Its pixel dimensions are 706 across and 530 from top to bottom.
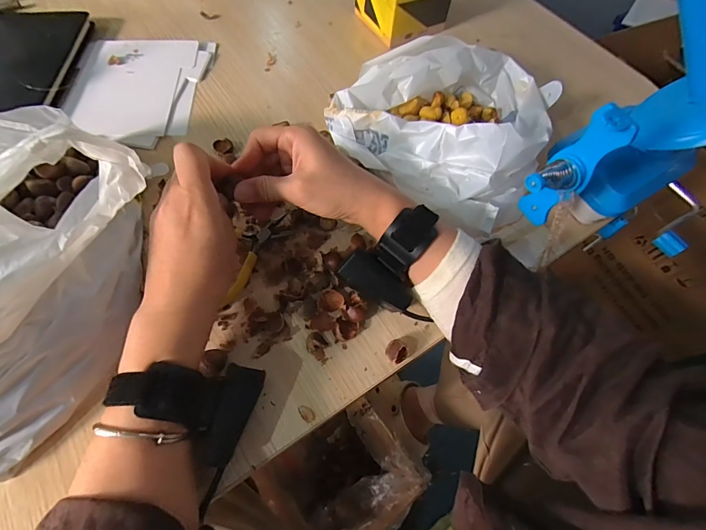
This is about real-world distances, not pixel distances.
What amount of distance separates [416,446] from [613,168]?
27.01 inches

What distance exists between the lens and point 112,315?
1.018ft

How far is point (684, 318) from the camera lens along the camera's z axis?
35.03 inches

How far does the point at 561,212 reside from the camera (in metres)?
0.314

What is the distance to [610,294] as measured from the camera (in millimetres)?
1050

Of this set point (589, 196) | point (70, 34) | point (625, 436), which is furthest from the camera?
point (70, 34)

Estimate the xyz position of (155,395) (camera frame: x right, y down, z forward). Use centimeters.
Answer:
(-13.1, 8.6, 24.0)

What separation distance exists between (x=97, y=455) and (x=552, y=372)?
1.034ft

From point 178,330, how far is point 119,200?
0.112 meters

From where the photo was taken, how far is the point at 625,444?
0.223m

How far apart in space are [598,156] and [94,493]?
0.399 metres

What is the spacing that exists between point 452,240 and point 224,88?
37.6cm

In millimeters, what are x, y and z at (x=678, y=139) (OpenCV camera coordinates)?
(307, -118, 342)

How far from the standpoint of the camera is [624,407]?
23.3 cm

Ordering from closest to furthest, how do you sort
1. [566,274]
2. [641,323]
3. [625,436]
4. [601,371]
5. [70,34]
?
[625,436]
[601,371]
[70,34]
[641,323]
[566,274]

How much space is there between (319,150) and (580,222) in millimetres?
306

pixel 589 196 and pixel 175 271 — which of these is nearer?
pixel 175 271

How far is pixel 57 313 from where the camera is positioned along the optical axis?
27.7 cm

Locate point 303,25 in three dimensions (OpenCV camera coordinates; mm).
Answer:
(-75, -367, 556)

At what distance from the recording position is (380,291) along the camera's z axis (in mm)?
322

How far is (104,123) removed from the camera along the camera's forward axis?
0.436m

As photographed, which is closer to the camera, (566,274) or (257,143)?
(257,143)

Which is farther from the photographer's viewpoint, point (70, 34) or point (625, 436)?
point (70, 34)
